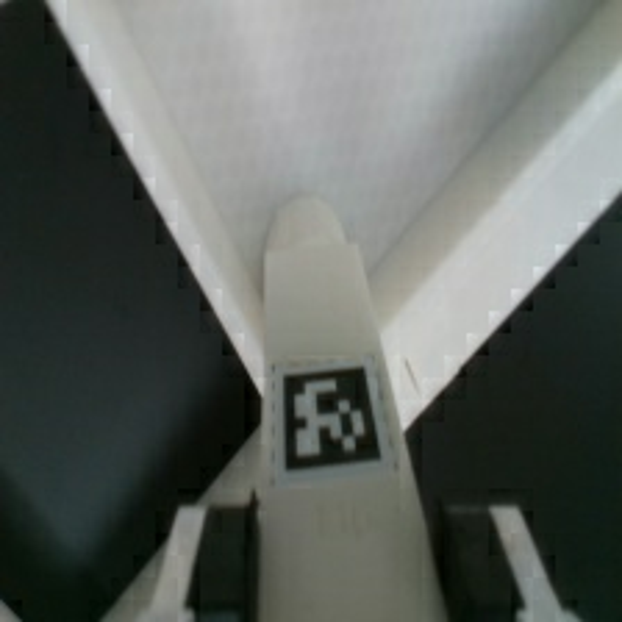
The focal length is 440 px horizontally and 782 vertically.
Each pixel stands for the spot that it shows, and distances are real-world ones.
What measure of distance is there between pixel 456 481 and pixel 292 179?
12.3cm

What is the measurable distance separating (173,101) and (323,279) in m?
0.080

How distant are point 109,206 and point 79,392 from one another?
1.91 inches

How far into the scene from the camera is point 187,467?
196mm

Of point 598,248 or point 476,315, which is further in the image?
point 598,248

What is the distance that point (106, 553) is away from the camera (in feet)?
0.661

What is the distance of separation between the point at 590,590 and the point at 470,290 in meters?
0.173

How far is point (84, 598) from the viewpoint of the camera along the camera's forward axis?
20.6cm

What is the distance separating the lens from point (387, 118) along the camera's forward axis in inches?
6.59

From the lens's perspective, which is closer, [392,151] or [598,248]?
[392,151]

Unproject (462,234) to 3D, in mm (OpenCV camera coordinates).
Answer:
(54, -15, 161)

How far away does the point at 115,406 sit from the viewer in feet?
0.600

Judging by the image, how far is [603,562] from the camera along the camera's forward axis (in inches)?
10.01

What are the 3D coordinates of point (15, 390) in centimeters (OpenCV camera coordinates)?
(-11.9, 1.9, 17.5)

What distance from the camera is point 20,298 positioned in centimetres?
16.6

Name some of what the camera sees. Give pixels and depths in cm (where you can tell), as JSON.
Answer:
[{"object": "tabletop", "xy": [362, 112], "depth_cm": 16.5}, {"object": "leg", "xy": [329, 334]}]

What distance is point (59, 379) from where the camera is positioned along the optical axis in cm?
17.6
